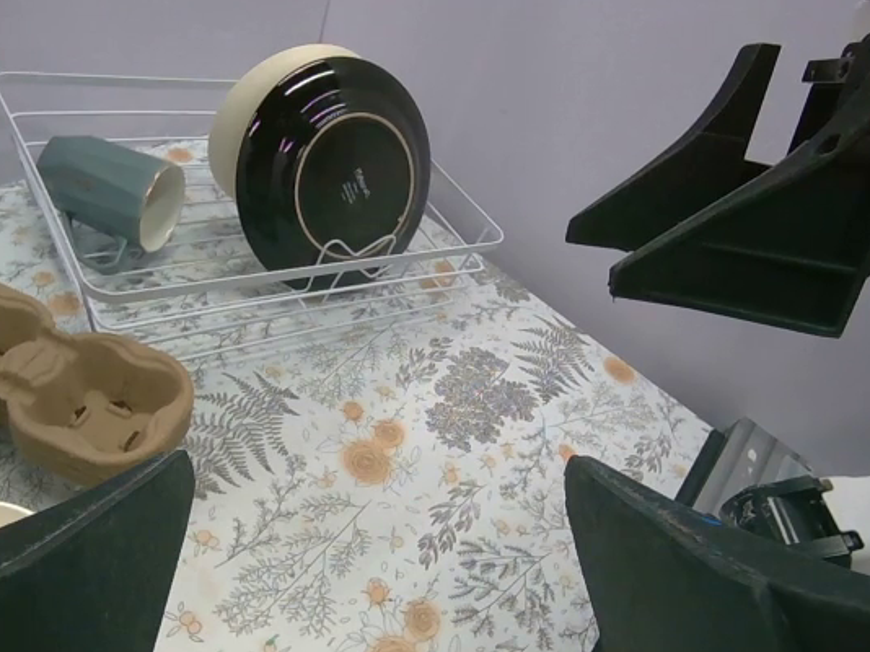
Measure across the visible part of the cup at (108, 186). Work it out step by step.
Actual size ≈ 7.5 cm
Opposite edges: (95, 227), (122, 146)
Size in the image = sqrt((122 - 95)^2 + (227 - 146)^2) = 85 px
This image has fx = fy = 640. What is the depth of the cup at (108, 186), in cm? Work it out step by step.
Distance = focal length * actual size / size in the image = 640 * 7.5 / 85 = 56.5 cm
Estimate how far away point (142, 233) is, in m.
0.589
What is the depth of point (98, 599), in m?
0.102
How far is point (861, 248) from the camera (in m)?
0.219
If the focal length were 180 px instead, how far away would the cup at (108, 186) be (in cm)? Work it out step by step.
Distance = focal length * actual size / size in the image = 180 * 7.5 / 85 = 15.9 cm
